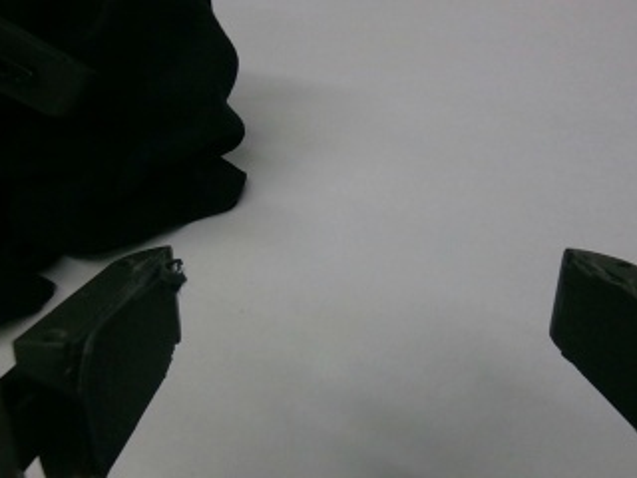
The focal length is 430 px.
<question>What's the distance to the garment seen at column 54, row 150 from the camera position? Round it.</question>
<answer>18 cm.</answer>
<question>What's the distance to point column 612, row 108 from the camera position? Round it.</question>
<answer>24 cm.</answer>
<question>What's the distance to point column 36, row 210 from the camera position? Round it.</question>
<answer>18 cm.</answer>
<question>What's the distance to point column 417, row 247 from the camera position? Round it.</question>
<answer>20 cm.</answer>
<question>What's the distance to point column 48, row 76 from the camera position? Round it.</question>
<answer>16 cm.</answer>
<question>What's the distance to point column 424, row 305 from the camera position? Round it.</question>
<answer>18 cm.</answer>
